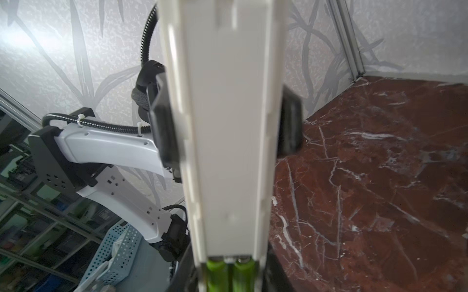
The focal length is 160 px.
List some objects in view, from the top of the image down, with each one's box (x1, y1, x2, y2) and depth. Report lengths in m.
1. light blue plastic basket: [80, 223, 142, 285]; 0.629 m
2. green battery: [232, 259, 256, 292]; 0.066 m
3. green battery: [206, 260, 230, 292]; 0.067 m

